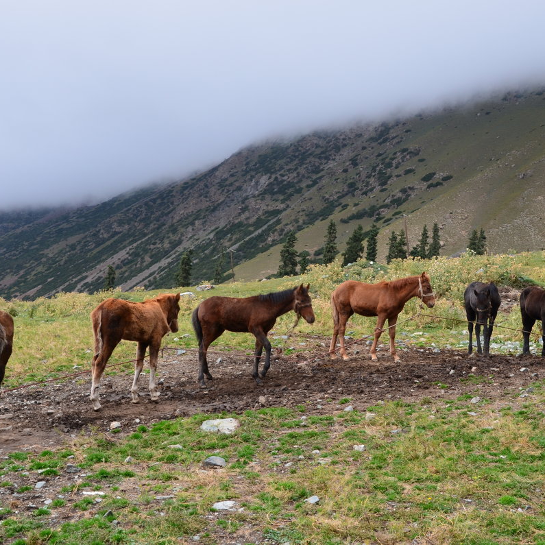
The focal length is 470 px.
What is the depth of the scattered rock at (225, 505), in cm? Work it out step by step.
Endpoints: (212, 505), (238, 505)
Physical span ≈ 37.3 cm
Apparent span = 238 − 212 = 26 px
Depth = focal length × physical span ÷ apparent span = 470 × 37.3 ÷ 26 = 674.3 cm
